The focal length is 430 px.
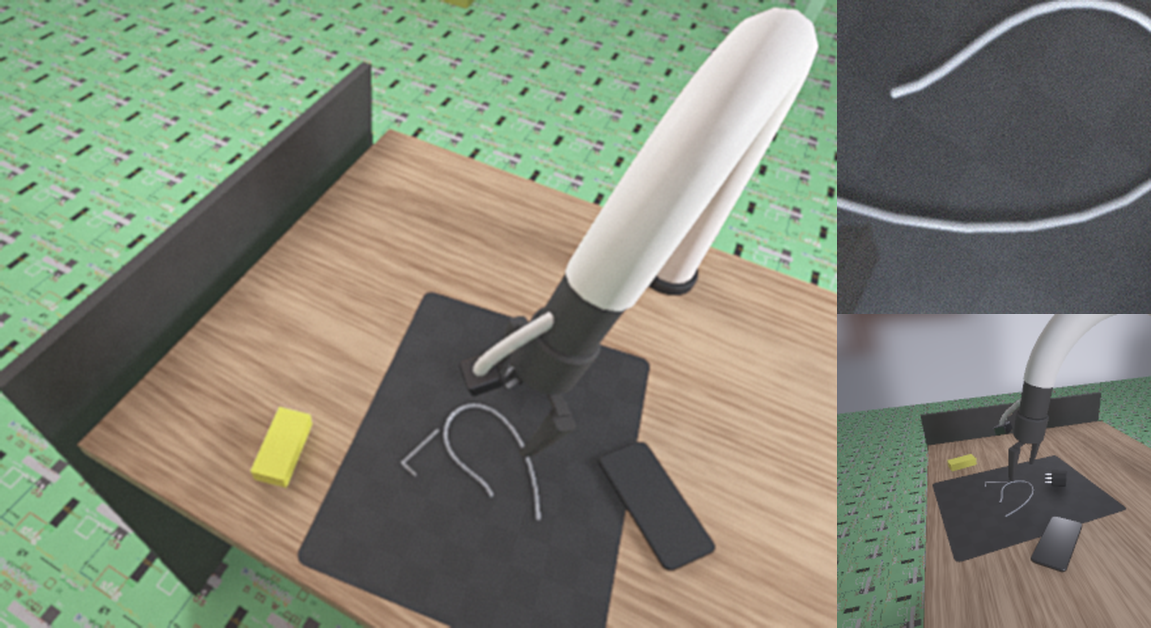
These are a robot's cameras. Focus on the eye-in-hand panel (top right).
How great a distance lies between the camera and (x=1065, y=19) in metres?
0.165

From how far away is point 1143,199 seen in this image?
0.178 meters

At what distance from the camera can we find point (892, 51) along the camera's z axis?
6.90 inches

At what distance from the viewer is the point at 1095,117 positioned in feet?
0.566

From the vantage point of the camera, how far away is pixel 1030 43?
0.553ft
